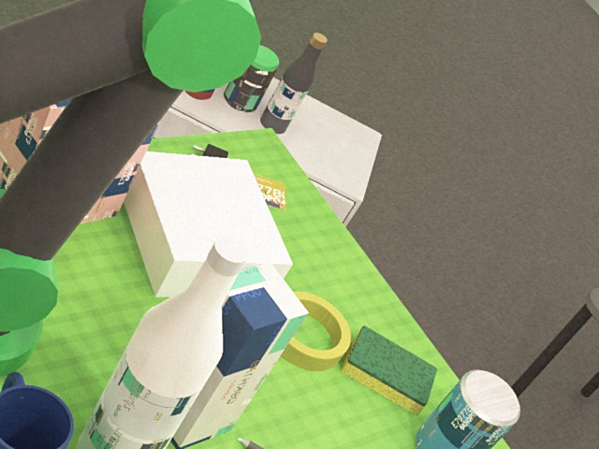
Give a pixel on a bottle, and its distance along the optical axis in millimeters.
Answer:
(167, 359), 935 millimeters

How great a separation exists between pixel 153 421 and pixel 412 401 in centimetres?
39.9

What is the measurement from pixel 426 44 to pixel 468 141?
1.688ft

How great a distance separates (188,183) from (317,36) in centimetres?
94.8

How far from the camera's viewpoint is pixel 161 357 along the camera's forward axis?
935 mm

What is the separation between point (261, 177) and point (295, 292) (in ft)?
0.741

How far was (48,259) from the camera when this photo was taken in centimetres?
102.3

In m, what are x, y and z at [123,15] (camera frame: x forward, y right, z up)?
(0.852, -0.134, 0.159)

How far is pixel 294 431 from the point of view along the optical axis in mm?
1200

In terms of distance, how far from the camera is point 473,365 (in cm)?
279.6

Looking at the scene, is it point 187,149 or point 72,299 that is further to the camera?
point 187,149

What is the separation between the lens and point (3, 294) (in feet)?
3.306

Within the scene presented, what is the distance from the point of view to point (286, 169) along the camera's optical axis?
1527 mm

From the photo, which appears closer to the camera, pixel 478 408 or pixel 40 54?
pixel 40 54

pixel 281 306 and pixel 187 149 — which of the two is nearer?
pixel 281 306

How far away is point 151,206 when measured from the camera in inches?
50.06

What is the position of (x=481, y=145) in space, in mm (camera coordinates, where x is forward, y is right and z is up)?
(3583, 583, 253)

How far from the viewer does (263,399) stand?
1.213 meters
